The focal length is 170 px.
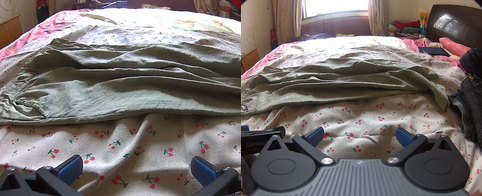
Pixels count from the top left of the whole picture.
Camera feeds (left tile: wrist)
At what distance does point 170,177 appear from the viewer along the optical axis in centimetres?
15.4

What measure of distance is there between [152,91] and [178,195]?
0.515 feet

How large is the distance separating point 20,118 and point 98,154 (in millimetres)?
145

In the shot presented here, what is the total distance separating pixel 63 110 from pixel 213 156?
0.702 ft

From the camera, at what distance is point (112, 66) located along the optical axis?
0.319 metres

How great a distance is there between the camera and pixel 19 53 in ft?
1.622

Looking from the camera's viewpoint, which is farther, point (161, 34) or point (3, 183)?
point (161, 34)

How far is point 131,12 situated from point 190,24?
418mm

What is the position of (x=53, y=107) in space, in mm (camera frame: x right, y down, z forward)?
(-105, 13, 246)

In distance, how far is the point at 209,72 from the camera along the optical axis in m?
0.291

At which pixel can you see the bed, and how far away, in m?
(157,142), 0.196 m

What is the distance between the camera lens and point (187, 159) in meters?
0.166

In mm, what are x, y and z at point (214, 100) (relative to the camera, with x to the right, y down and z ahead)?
(149, 1, 235)

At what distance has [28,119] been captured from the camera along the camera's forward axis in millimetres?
226

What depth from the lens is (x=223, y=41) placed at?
49.1 cm

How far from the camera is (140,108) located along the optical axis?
216 mm

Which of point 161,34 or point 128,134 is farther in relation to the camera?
point 161,34

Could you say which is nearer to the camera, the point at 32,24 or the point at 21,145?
the point at 21,145
